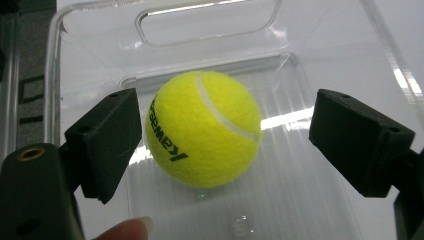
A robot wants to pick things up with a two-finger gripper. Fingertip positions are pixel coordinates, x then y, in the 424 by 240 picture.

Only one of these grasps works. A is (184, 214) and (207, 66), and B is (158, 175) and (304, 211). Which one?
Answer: A

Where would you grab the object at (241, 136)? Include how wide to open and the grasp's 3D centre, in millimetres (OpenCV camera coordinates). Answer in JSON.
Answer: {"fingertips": [[133, 140], [276, 126]], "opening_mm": 83, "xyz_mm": [-4, 8, 126]}

